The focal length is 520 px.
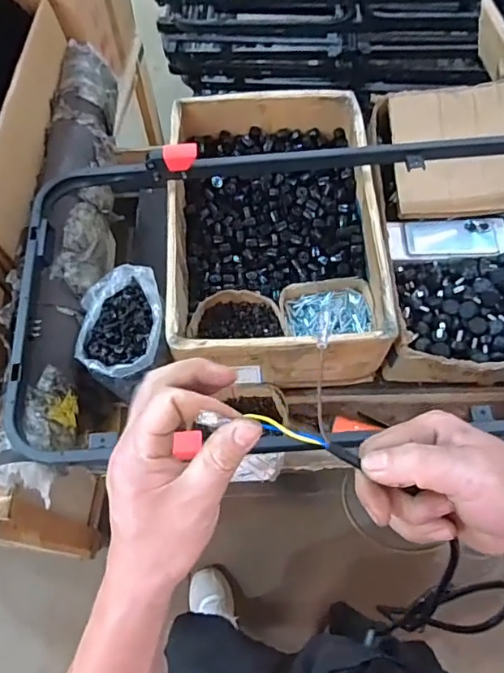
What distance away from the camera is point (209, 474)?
1.059 feet

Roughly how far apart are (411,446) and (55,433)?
561 millimetres

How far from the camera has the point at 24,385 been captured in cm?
71.8

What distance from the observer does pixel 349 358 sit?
0.825 metres

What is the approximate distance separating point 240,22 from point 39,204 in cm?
99.7

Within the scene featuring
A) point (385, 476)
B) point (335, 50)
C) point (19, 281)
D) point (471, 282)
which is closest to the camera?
point (385, 476)

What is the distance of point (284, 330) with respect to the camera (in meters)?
0.886

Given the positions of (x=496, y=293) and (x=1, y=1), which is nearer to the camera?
(x=496, y=293)

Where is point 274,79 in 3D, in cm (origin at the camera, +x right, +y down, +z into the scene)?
(6.6, -75.7, 157.5)

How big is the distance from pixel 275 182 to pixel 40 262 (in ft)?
1.527

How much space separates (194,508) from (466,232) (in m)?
0.818

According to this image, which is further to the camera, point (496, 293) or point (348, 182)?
point (348, 182)

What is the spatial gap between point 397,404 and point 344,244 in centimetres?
30.5

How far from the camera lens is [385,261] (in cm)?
81.8

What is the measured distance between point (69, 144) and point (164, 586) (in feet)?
2.750

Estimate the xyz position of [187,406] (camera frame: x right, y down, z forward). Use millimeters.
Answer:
(-42, 46, 335)

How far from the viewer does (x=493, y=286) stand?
2.819 ft

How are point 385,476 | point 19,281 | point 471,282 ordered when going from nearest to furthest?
1. point 385,476
2. point 19,281
3. point 471,282

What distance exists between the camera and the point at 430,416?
34.5cm

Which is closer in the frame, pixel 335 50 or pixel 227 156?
pixel 227 156

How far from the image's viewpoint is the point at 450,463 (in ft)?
0.992

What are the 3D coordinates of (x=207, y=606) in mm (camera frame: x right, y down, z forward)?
(-111, 669, 1256)

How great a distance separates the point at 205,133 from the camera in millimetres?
1049
